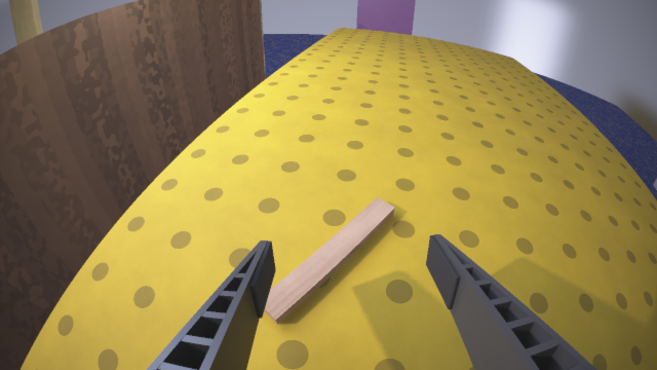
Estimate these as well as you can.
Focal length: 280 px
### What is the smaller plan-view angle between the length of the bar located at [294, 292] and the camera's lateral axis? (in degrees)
48

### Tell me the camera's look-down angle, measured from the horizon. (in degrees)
40

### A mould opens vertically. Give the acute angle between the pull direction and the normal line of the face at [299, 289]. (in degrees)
1

